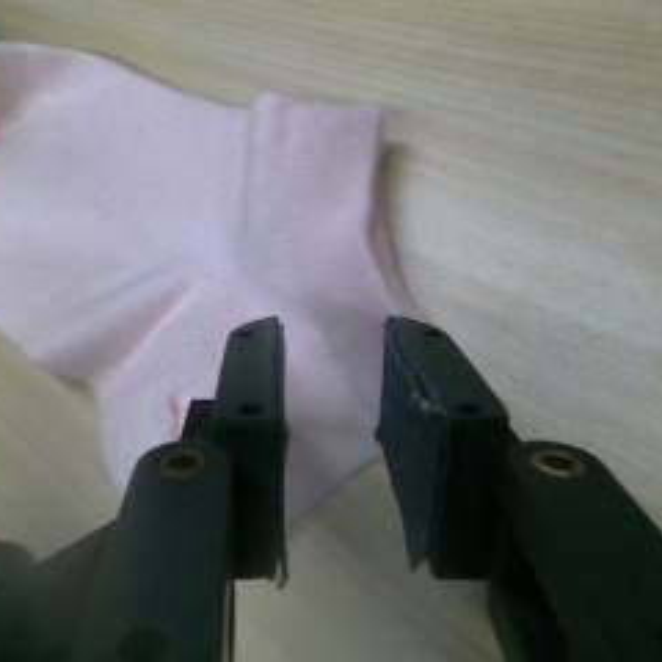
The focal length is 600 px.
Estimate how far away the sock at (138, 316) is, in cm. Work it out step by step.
Actual size ≈ 9.7 cm
Opposite edges: (110, 470), (179, 93)
Apparent size = √((179 − 110)² + (470 − 93)²) = 383 px
Distance from the camera = focal length × actual size / apparent size = 600 × 9.7 / 383 = 15.2 cm
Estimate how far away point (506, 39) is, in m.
0.121
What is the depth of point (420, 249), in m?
0.119
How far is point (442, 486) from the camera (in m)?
0.071
